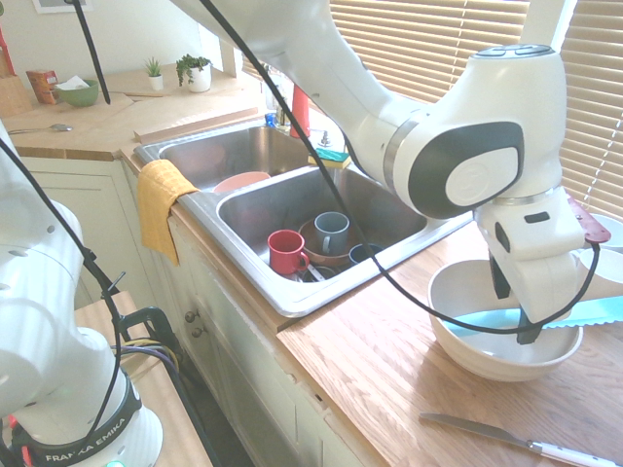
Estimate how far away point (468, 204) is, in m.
0.333
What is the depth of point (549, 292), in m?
0.364
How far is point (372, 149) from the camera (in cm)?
38.7
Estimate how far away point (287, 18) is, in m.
0.242
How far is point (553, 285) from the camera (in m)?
0.361
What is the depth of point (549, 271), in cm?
35.8
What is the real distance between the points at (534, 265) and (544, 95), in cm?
15.2
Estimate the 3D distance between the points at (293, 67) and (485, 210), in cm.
23.9
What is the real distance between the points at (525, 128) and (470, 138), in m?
0.060
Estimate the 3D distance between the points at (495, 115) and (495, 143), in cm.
2.8
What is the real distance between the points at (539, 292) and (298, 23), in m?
0.321
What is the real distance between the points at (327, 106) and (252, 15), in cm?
16.5
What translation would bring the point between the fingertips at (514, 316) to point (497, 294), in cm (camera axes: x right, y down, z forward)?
-0.7, -2.5, 3.1
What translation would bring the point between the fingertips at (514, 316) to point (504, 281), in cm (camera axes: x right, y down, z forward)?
-0.5, -4.5, 1.7
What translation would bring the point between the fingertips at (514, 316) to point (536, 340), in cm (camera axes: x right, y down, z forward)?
0.4, 1.9, -4.5
